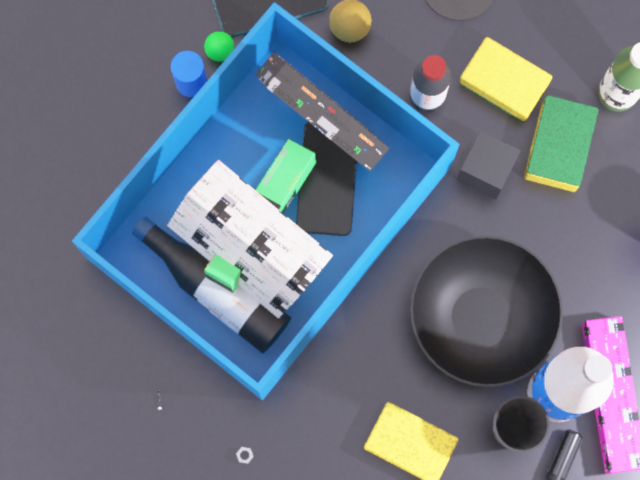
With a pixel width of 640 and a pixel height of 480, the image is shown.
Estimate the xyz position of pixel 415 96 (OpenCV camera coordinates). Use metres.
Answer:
(0.126, -0.189, 2.005)

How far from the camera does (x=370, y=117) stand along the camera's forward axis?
2.04m

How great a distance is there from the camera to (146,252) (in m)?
2.00

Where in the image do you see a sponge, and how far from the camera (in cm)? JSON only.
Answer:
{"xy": [561, 143], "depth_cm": 199.8}

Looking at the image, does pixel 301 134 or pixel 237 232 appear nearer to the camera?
pixel 237 232

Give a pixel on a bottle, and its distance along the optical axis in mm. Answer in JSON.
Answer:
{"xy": [572, 383], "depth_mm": 1748}

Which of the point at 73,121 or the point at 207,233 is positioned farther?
the point at 73,121

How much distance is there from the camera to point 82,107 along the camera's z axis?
204.6cm

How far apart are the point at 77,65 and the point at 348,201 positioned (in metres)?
0.41

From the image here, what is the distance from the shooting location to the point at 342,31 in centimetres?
201.9

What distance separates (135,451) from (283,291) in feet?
0.97

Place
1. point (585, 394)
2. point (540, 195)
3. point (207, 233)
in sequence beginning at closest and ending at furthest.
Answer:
point (585, 394)
point (207, 233)
point (540, 195)

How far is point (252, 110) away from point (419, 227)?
10.80 inches

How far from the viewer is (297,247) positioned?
1.87 m

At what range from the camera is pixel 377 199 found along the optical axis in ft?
6.62

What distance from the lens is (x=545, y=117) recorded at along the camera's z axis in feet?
6.58

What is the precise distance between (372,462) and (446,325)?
0.20 metres

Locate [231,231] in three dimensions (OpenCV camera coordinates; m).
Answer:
(-0.108, -0.010, 1.851)

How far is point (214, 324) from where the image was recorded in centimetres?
198.7
